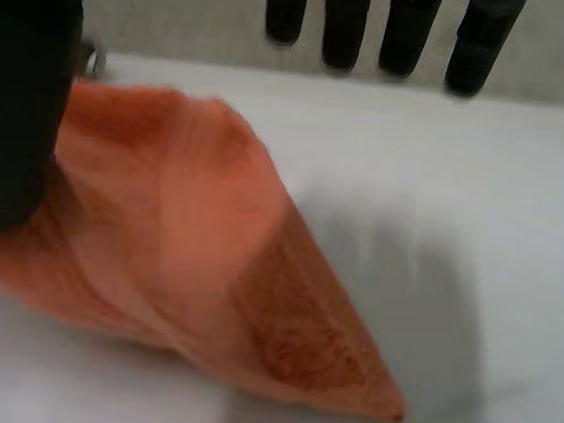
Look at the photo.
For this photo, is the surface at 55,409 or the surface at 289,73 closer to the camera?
The surface at 55,409.
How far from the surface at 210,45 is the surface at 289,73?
127 mm.
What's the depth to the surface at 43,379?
217 mm.
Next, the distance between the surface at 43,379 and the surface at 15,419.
20 mm.
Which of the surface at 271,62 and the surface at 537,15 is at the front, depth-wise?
The surface at 537,15.
